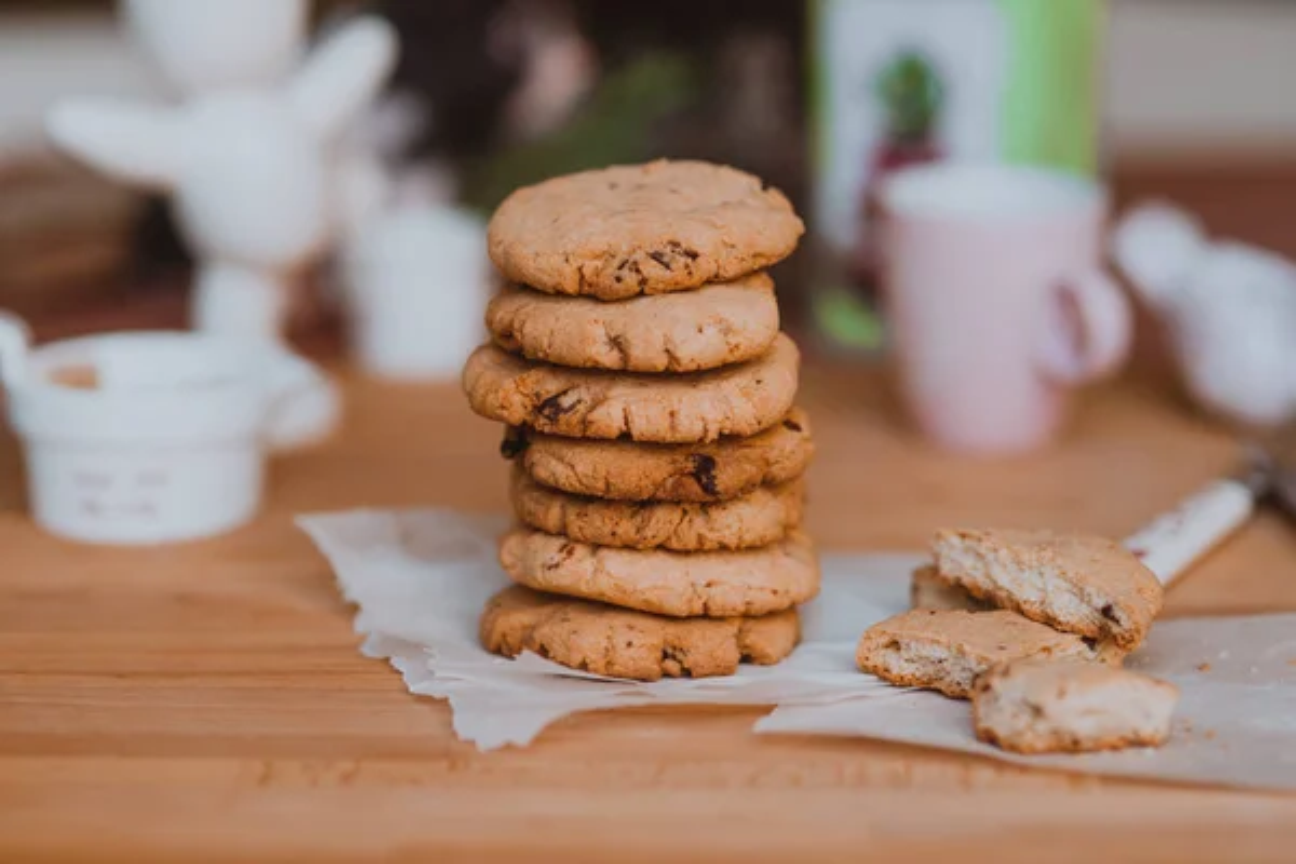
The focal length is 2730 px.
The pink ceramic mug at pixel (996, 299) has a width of 3.4 inches.
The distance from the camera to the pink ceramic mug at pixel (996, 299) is 32.6 inches.
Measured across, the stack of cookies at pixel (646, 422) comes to 3.0 inches.
